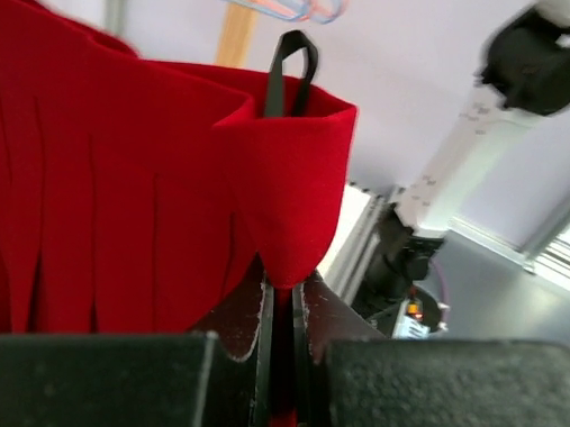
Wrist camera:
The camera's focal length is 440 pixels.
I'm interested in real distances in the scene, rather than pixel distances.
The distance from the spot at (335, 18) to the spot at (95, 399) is 0.845 meters.
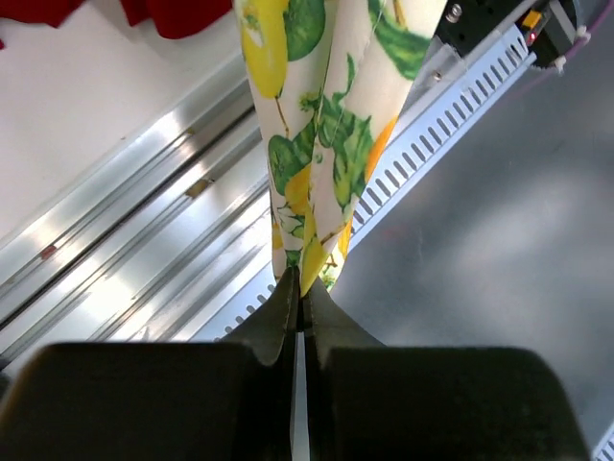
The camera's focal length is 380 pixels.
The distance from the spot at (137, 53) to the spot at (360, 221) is 0.198 meters.
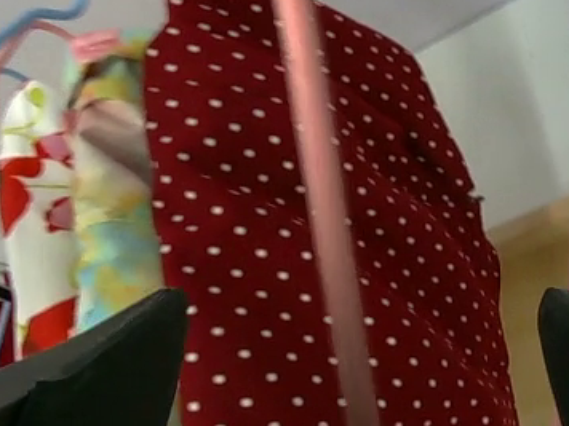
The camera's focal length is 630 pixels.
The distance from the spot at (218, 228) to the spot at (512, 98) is 0.414 meters.
